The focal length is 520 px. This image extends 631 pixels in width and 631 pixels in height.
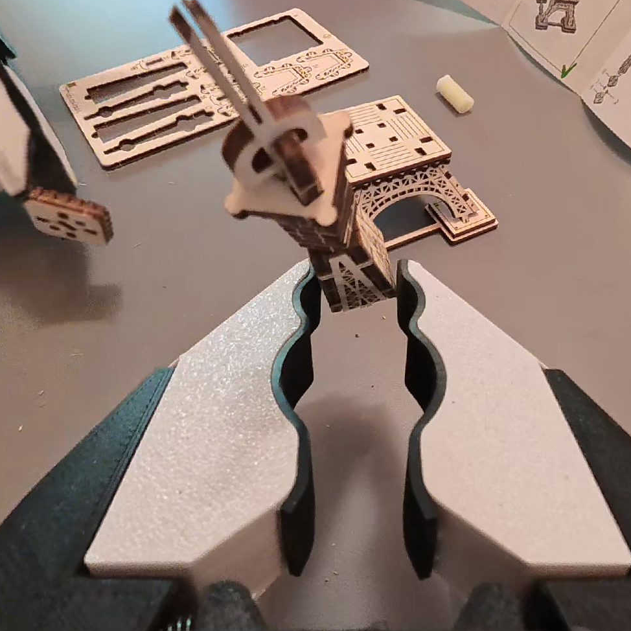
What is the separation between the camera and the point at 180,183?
0.882 ft

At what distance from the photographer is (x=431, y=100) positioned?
0.29m

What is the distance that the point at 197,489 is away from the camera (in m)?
0.07

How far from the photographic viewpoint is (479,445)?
0.252 ft

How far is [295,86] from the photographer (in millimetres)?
307

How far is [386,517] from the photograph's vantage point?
6.56 inches

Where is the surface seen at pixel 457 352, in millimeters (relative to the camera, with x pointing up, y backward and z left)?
(-7, -96, -27)

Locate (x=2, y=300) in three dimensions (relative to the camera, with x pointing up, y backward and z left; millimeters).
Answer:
(7, -235, 131)

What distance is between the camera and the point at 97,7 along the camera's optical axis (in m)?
0.39

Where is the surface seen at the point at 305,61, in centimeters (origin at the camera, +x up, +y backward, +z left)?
(15.7, -32.1, 0.4)

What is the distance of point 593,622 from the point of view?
5.5cm

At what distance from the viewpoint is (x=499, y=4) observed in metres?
0.33
